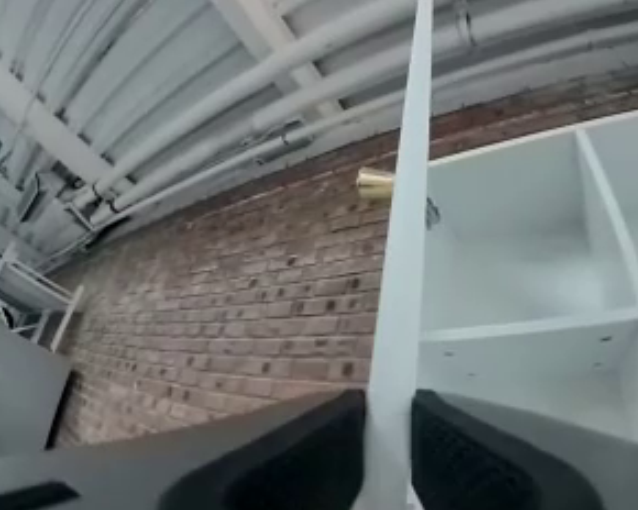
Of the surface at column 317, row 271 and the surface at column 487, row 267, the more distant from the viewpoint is the surface at column 317, row 271.
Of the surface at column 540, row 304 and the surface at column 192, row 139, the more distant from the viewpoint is the surface at column 192, row 139.
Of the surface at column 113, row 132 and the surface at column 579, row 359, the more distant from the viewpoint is the surface at column 113, row 132.
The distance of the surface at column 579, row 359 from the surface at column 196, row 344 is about 1.188 m.
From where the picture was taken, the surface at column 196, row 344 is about 1.218 m away.
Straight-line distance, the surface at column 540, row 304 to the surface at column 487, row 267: 0.137 m.
